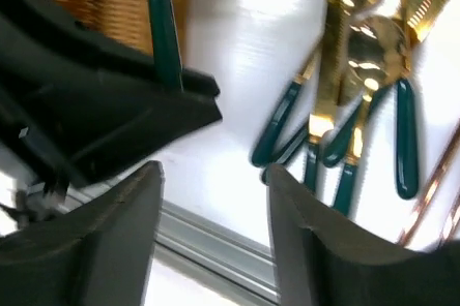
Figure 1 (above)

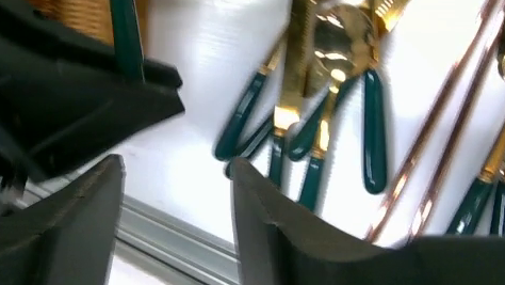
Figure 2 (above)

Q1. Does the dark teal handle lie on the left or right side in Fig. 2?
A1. Right

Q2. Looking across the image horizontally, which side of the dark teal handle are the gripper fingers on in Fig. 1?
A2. Left

